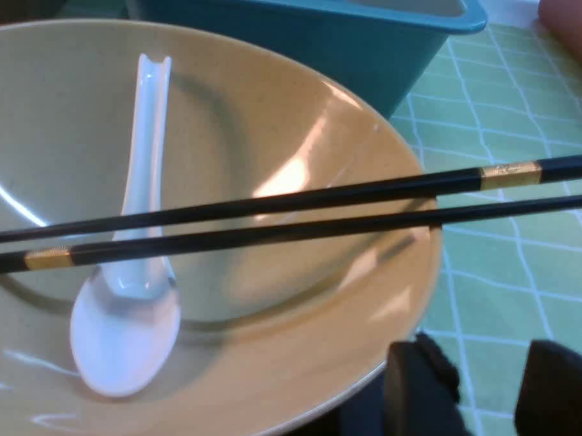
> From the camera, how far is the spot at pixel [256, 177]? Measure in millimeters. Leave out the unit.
281
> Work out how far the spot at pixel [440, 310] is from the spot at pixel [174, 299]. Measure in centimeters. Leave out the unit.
13.4
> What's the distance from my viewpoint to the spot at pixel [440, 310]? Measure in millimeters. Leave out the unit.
296
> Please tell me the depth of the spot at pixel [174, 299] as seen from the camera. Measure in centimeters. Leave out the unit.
24.8
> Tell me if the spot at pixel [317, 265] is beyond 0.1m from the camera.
yep
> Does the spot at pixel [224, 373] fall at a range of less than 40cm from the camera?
yep
